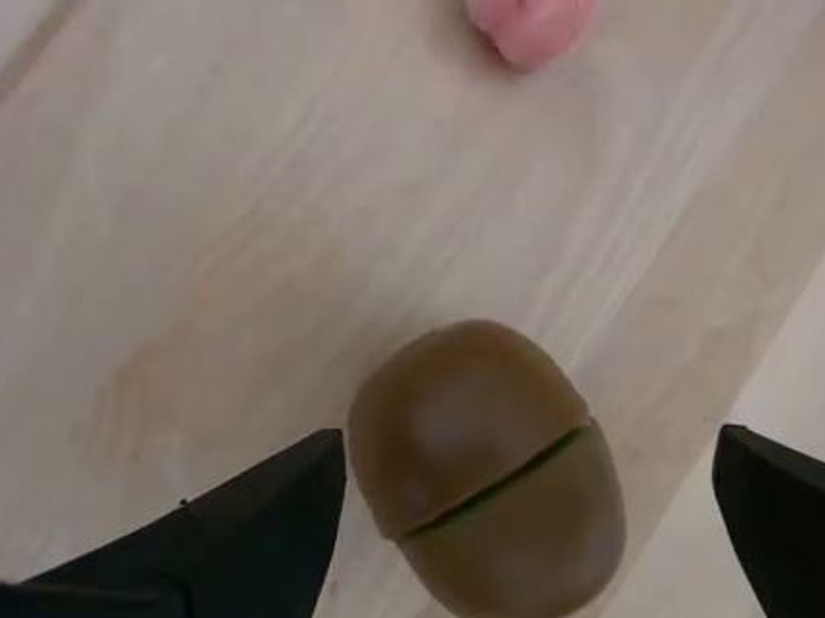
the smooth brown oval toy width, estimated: 4.7 centimetres
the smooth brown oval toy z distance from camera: 11.4 centimetres
